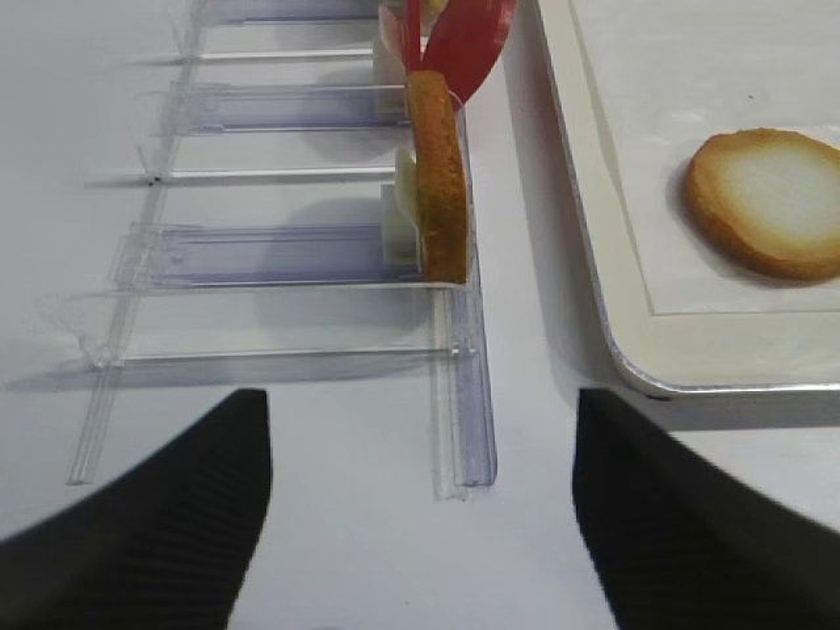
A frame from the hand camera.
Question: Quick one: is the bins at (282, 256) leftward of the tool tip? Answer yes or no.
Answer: Yes

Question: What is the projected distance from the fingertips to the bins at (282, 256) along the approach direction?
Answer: 22.3 cm

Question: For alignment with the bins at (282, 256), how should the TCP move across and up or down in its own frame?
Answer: Left: 7.3 cm; down: 4.1 cm

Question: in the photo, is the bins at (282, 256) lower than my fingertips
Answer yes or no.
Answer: No

